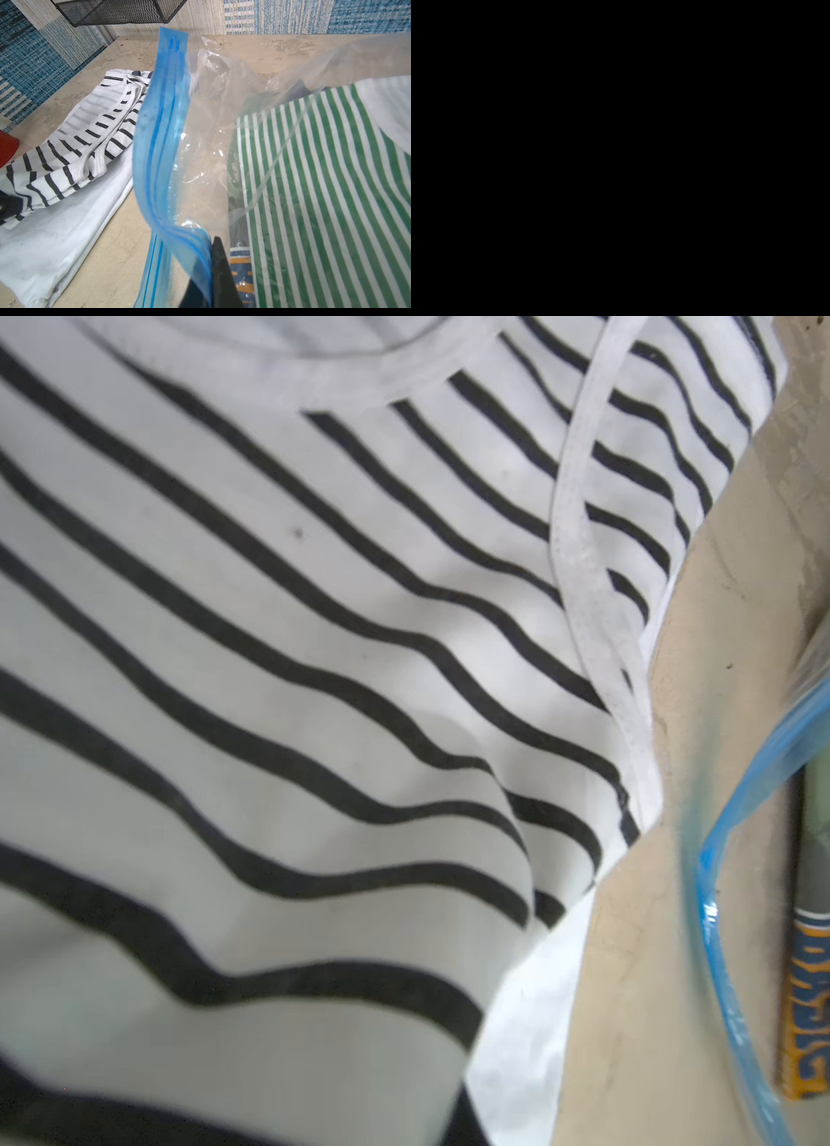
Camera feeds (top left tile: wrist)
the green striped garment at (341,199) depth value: 14 centimetres
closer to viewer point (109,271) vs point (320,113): Point (320,113)
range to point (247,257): 15 centimetres
